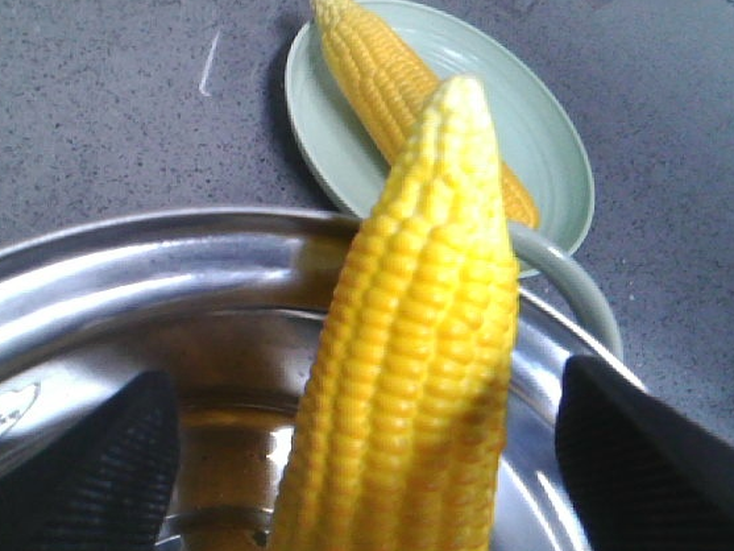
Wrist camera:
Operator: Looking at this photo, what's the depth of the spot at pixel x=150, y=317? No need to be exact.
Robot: 14 centimetres, roughly.
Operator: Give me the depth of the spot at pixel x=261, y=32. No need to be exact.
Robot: That's 37 centimetres.
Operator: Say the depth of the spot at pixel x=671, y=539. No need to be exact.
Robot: Somewhere near 8 centimetres.
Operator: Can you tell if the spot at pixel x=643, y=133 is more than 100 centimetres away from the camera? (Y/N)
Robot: N
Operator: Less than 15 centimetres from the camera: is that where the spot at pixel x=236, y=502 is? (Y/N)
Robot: N
